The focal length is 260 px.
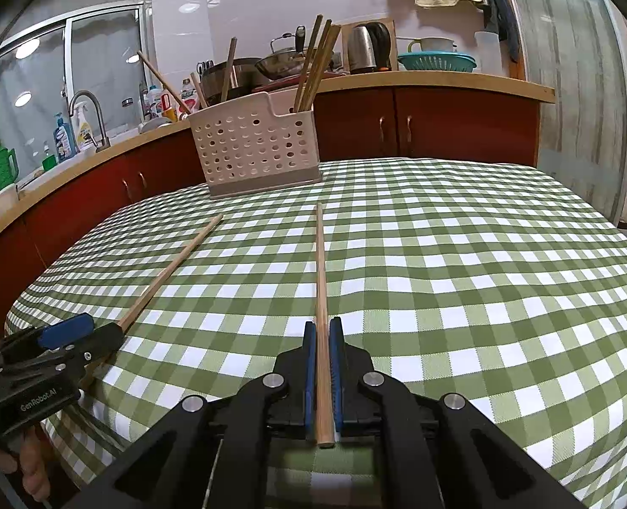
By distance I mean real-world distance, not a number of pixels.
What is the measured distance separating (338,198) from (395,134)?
1.401ft

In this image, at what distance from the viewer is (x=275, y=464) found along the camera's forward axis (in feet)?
0.25

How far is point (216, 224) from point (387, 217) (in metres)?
0.19

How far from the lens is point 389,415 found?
58mm

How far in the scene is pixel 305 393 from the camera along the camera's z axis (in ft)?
0.24

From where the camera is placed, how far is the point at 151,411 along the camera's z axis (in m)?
0.10

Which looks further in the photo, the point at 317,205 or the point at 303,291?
the point at 317,205

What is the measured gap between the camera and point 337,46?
0.95m

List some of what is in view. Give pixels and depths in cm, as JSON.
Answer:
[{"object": "table", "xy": [468, 276], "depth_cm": 14.9}, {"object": "perforated utensil holder", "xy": [254, 144], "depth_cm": 33.7}]

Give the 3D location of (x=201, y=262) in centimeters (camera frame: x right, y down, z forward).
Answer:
(-10.2, 0.6, 22.2)

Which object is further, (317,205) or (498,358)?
(317,205)

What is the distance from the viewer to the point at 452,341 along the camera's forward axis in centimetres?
11.2

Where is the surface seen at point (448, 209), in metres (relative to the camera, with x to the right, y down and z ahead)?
(0.136, -0.046, 0.236)

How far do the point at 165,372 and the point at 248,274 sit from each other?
95mm

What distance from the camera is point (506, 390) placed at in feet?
0.26

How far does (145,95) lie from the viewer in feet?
3.20

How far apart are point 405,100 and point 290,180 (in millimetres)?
410

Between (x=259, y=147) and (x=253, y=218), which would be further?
(x=259, y=147)
